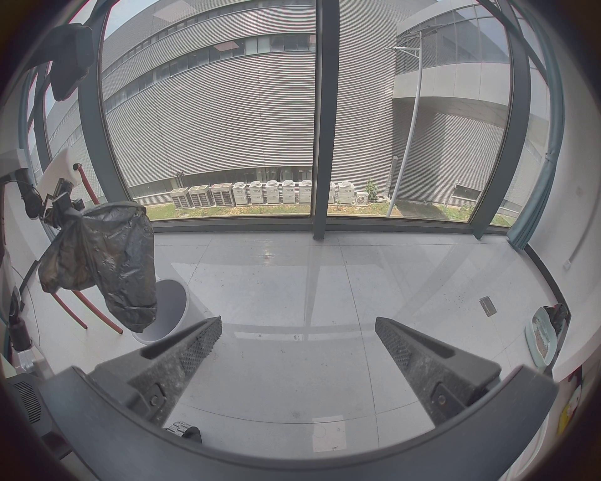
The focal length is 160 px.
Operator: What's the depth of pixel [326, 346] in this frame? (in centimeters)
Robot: 32.1
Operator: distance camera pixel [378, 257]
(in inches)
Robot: 17.0
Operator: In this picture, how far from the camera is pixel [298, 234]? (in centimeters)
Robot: 46.8
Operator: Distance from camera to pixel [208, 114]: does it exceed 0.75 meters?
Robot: No.
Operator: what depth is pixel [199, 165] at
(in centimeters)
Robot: 48.3
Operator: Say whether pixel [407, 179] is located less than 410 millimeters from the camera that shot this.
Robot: No.
